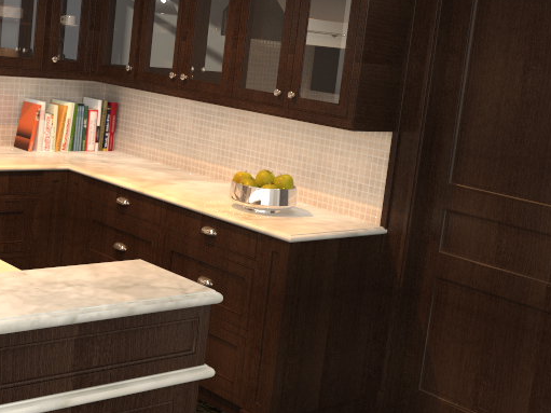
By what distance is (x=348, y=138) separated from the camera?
4.46 metres

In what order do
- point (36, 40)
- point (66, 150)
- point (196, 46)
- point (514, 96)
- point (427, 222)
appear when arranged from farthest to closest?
point (66, 150) → point (36, 40) → point (196, 46) → point (427, 222) → point (514, 96)

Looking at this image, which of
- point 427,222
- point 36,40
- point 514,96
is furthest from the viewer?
point 36,40

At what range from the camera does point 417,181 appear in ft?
13.8

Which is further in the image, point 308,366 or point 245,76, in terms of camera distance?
point 245,76

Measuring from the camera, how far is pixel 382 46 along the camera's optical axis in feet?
13.4

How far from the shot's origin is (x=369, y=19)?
399 centimetres

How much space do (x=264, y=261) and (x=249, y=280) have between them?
14 cm

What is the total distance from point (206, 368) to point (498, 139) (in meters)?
2.16

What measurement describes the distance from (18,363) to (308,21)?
265cm

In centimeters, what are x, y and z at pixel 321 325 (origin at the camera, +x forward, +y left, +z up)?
(417, -20, -51)

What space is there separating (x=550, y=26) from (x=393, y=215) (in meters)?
1.05

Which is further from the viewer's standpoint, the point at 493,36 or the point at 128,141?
the point at 128,141

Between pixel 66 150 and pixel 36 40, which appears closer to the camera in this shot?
pixel 36 40

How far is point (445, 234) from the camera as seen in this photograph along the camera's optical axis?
166 inches

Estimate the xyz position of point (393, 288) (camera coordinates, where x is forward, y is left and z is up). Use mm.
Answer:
(4312, -522, -365)

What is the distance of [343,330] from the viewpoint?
4.28 m

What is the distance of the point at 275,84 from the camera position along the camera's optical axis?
4.37 m

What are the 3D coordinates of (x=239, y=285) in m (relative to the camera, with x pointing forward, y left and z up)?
(4.16, 0.16, -0.34)

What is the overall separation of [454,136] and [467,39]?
42 cm

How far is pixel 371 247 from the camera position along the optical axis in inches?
169

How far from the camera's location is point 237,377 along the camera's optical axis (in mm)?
4180

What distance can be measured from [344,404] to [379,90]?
145 centimetres
